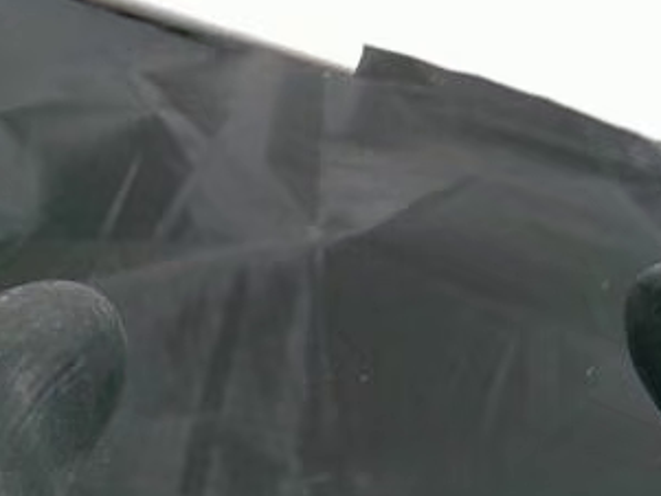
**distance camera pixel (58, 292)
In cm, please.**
9.1

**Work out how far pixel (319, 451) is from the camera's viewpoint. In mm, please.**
233

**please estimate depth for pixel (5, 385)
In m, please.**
0.073

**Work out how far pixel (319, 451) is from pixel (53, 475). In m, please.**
0.159

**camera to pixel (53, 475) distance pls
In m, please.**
0.079

